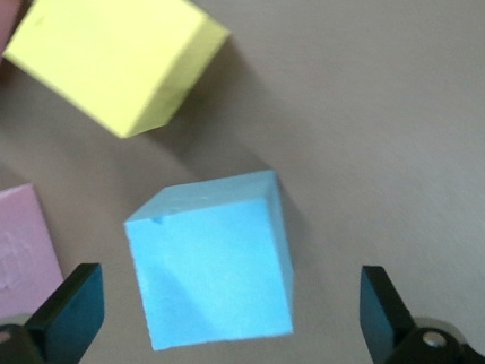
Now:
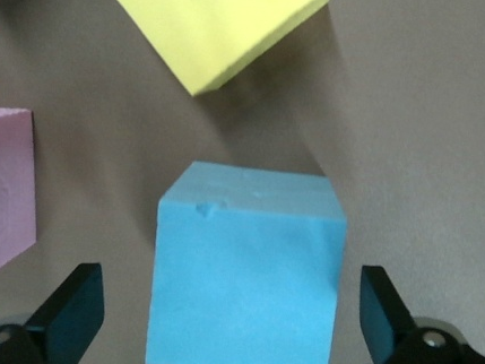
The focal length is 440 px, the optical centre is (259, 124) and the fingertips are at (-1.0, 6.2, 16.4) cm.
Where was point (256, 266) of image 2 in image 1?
[210, 251]
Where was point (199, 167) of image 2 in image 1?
[167, 190]
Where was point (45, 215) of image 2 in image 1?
[66, 261]
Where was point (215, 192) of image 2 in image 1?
[171, 205]
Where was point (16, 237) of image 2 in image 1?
[45, 284]
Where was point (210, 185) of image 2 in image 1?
[170, 201]
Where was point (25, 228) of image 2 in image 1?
[51, 276]
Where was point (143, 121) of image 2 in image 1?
[117, 168]
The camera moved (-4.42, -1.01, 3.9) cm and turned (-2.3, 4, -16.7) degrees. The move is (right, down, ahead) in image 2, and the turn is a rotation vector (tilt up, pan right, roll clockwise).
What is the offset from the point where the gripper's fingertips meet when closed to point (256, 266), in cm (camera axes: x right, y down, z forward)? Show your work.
Same point in image 1: (210, 251)
Lens distortion: small
Corrected for the turn = (210, 251) rotated by (2.3, -4, 16.7) degrees = (148, 210)
Shift in x = 148 − 256 = -108 px
Pixels from centre = 148 − 259 = -111 px
Depth = (focal length × move right − pixels from centre × move ahead) / shift = (440 × (-4.42) − (-111) × 3.9) / (-108) = (-1944.8 − (-432.9)) / (-108) = -1511.9 / (-108) = 14.0 cm
Right of the camera = (x − centre x) × depth / focal length = (256 − 259) × 14.0 / 440 = -0.1 cm
Down from the camera = (y − centre y) × depth / focal length = (266 − 124) × 14.0 / 440 = 4.5 cm
From the fingertips = (right, down, depth) − fingertips = (-0.1, 4.5, 14.0) − (-1.0, 6.2, 16.4) = (0.9, -1.7, -2.4) cm
Would the fingertips close on that exact spot? no
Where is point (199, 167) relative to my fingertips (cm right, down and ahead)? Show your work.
Same point in image 1: (167, 190)
Lens distortion: small
Corrected for the turn = (167, 190) rotated by (2.3, -4, 16.7) degrees = (122, 139)
Shift in x = 122 − 199 = -77 px
Pixels from centre = 122 − 259 = -137 px
Depth = (focal length × move right − pixels from centre × move ahead) / shift = (440 × (-4.42) − (-137) × 3.9) / (-77) = (-1944.8 − (-534.3)) / (-77) = -1410.5 / (-77) = 18.3 cm
Right of the camera = (x − centre x) × depth / focal length = (199 − 259) × 18.3 / 440 = -2.5 cm
Down from the camera = (y − centre y) × depth / focal length = (167 − 124) × 18.3 / 440 = 1.8 cm
From the fingertips = (right, down, depth) − fingertips = (-2.5, 1.8, 18.3) − (-1.0, 6.2, 16.4) = (-1.5, -4.4, 1.9) cm
Would the fingertips close on that exact spot? no
